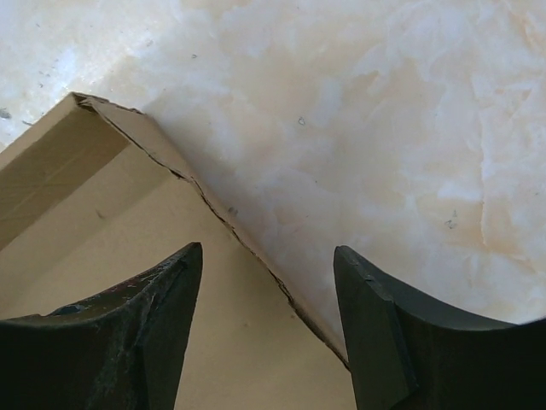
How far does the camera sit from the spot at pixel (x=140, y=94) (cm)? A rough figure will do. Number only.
17
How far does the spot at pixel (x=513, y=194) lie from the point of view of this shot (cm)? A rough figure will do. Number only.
18
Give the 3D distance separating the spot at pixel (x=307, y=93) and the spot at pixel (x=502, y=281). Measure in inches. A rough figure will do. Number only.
6
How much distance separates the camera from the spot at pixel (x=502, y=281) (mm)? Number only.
192
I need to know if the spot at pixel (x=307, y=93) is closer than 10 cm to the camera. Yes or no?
No.
